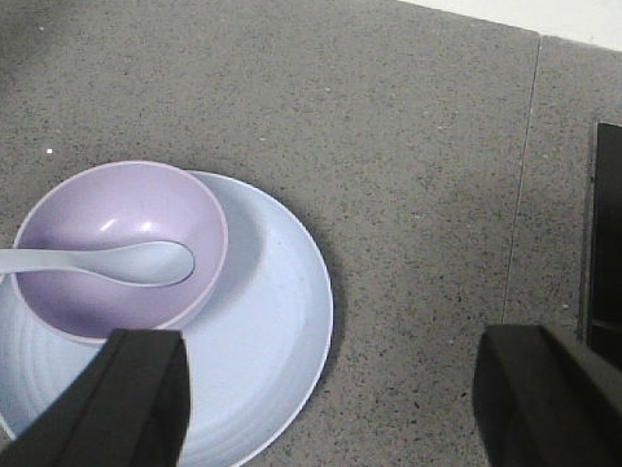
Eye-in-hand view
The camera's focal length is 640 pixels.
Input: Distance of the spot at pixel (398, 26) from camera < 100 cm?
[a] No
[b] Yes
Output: [b]
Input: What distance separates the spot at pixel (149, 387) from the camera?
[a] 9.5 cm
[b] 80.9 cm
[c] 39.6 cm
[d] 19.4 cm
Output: [a]
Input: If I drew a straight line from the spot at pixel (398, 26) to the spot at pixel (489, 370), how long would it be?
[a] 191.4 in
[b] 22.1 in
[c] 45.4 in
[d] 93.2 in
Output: [b]
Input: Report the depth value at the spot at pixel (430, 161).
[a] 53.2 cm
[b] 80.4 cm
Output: [a]
